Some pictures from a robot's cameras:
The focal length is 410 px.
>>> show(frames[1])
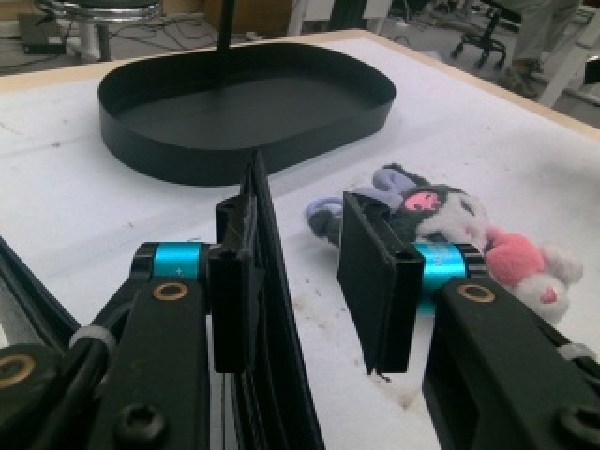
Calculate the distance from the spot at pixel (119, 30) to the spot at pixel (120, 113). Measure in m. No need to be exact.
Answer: 2.27 m
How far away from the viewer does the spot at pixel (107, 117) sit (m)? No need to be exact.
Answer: 0.26 m
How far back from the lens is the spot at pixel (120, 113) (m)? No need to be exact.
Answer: 0.32 m
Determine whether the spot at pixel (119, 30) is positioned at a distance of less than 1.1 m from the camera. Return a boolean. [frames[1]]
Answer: false
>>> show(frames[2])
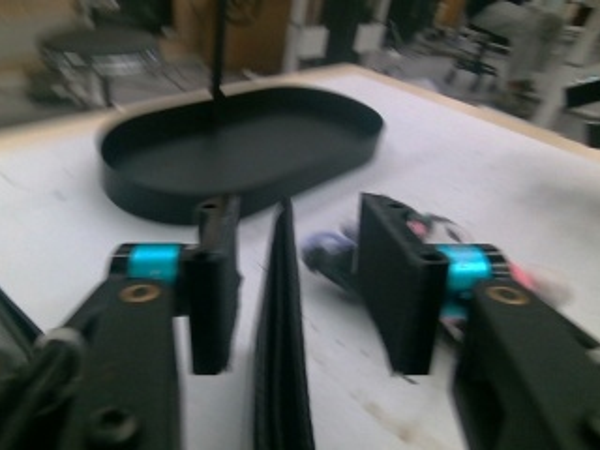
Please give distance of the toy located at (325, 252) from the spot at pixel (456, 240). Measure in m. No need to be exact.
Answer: 0.07 m
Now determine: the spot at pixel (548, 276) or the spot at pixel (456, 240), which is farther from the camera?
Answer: the spot at pixel (548, 276)
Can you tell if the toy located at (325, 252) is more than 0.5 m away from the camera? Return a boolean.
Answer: false
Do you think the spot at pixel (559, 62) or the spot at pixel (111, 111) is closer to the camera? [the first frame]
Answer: the spot at pixel (111, 111)
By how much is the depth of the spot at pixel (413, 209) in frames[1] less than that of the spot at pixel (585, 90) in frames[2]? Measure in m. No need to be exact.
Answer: 0.18 m
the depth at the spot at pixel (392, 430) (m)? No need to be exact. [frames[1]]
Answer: 0.18 m
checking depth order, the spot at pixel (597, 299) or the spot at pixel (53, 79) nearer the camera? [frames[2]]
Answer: the spot at pixel (597, 299)
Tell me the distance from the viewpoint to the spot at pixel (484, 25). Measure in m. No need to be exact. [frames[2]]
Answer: 2.73 m
